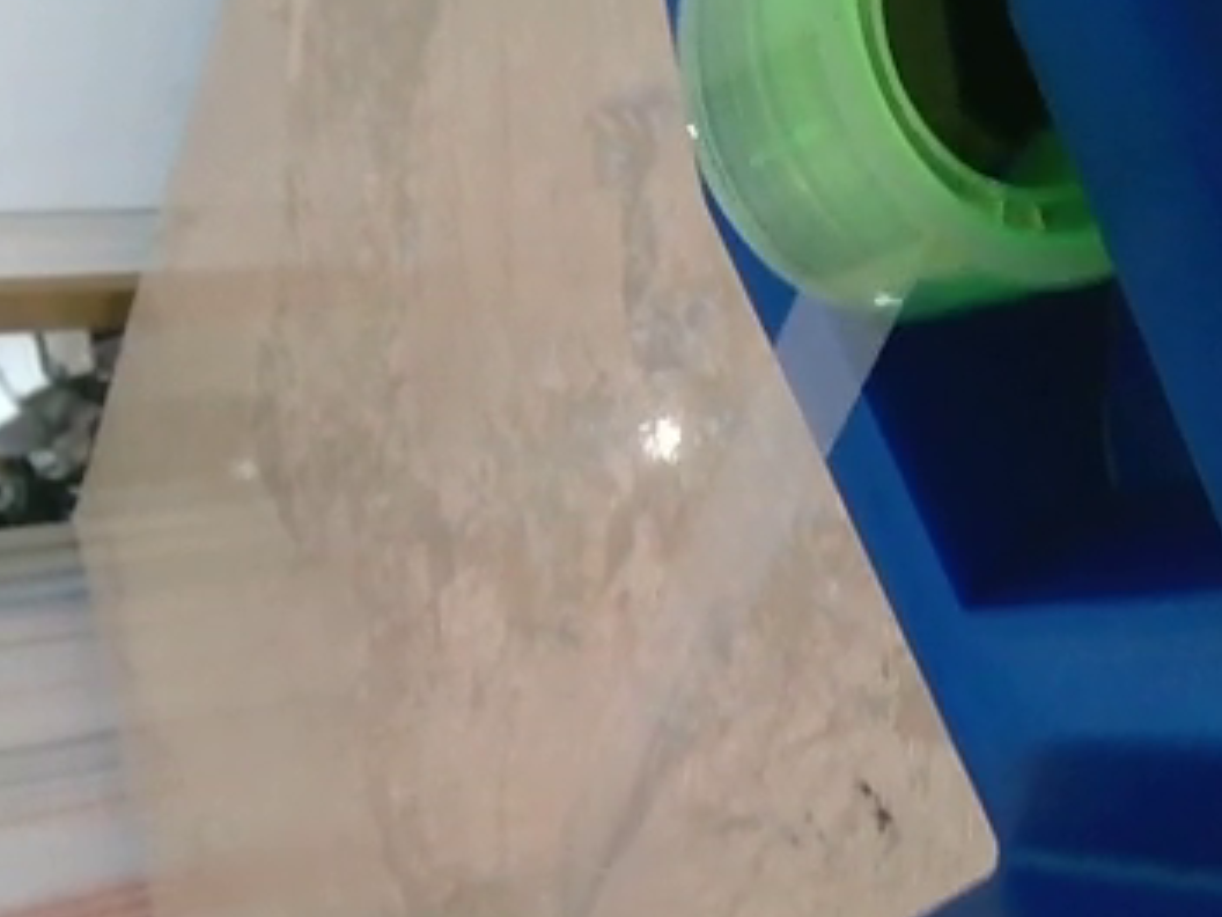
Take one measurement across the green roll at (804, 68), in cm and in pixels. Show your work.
Physical size ≈ 2.4 cm
Edge pixels: (687, 97), (1007, 19)
Size in pixels = √((1007 − 687)² + (97 − 19)²) = 329 px
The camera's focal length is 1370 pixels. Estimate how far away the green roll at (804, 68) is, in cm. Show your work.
Distance = focal length × physical size / size in pixels = 1370 × 2.4 / 329 = 10.0 cm
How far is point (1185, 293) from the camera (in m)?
0.093
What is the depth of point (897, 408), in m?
0.124
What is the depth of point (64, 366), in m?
3.022
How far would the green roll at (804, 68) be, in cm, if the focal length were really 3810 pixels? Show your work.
Distance = focal length × physical size / size in pixels = 3810 × 2.4 / 329 = 27.8 cm
